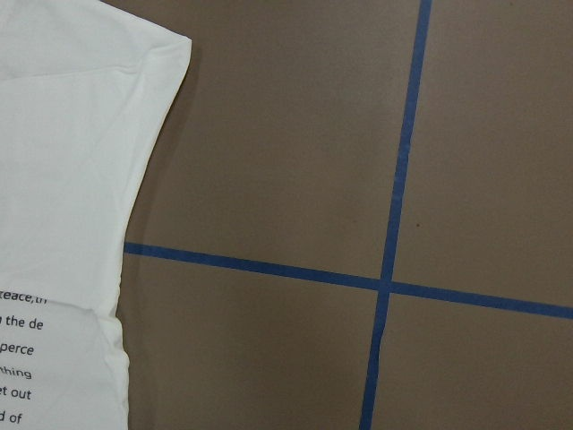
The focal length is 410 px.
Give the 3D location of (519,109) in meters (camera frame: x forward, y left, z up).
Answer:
(0.365, -0.205, 0.092)

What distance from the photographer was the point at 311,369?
363 mm

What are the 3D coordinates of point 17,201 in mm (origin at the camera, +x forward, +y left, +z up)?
(381, 249, 12)

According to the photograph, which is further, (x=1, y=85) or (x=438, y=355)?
(x=1, y=85)

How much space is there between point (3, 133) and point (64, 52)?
3.74 inches

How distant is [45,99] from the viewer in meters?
0.39

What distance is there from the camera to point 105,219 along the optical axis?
1.226 feet

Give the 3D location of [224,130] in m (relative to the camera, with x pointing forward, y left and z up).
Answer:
(0.377, 0.058, 0.076)

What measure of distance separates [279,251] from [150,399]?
175mm

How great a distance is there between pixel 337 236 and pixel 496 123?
172mm

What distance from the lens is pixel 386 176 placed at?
0.37 metres

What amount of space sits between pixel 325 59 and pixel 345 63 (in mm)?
18

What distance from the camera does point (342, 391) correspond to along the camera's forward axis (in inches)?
14.21

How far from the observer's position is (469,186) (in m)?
0.36

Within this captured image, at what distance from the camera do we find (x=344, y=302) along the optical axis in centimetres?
36.4

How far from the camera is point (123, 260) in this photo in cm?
37.6

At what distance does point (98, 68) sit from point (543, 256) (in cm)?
43.4

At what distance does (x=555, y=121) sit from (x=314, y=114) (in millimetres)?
212

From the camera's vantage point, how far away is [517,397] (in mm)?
354
